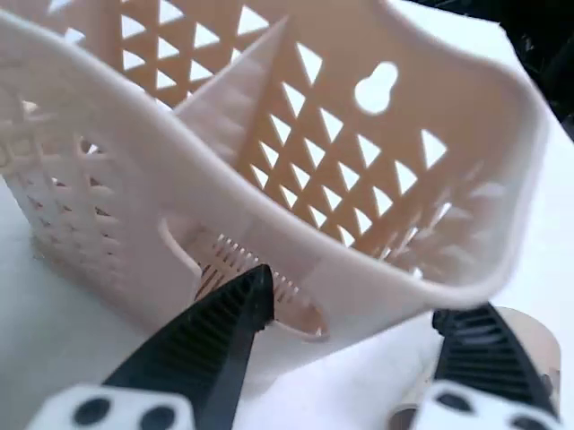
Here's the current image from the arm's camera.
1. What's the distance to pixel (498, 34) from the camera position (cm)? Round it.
I'd say 49 centimetres.
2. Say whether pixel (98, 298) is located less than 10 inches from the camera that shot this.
yes
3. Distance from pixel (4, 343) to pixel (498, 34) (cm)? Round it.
I'd say 56 centimetres.
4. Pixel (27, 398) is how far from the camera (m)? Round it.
Its depth is about 0.17 metres.
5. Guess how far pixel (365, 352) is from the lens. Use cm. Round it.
23 centimetres.
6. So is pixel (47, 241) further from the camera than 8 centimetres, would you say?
yes
